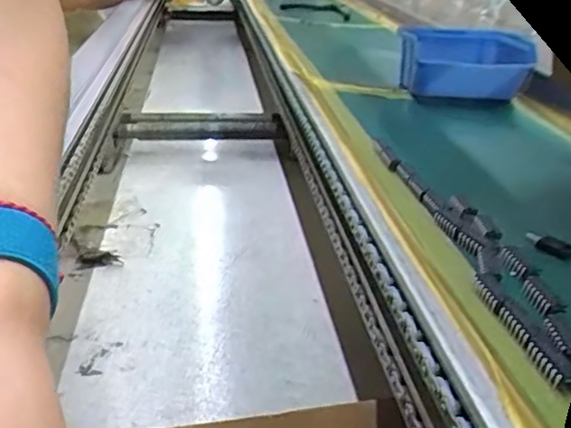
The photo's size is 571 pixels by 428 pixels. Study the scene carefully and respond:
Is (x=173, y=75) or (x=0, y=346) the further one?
(x=173, y=75)

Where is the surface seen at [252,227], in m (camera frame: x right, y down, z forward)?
(-0.030, 0.013, 0.530)

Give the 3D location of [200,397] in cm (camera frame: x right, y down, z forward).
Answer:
(-4.8, 10.4, 33.6)

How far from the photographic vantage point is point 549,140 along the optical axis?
434 mm

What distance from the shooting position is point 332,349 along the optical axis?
0.380 m

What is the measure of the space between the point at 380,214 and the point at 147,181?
1.251 ft

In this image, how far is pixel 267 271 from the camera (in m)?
0.457

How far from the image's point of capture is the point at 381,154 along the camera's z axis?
1.154 ft

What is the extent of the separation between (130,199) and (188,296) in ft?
0.602

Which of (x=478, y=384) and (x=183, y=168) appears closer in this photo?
(x=478, y=384)

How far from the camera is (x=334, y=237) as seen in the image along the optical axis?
0.371 meters

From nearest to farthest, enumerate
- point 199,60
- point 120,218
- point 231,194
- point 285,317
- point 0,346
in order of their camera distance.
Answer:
1. point 0,346
2. point 285,317
3. point 120,218
4. point 231,194
5. point 199,60

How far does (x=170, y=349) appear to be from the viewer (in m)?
0.371

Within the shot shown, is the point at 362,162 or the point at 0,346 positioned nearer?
the point at 0,346

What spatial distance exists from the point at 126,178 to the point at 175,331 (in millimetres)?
290

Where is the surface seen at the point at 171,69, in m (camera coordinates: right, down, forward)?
(-0.234, -0.295, 1.215)

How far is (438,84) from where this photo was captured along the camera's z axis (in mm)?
500

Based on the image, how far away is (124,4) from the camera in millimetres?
1020

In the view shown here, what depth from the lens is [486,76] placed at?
48.9 cm

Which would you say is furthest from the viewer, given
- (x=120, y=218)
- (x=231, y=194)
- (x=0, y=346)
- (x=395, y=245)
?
(x=231, y=194)

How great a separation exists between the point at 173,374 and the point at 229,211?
23.1cm

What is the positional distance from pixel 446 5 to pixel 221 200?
54.3cm

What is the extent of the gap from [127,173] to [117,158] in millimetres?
34
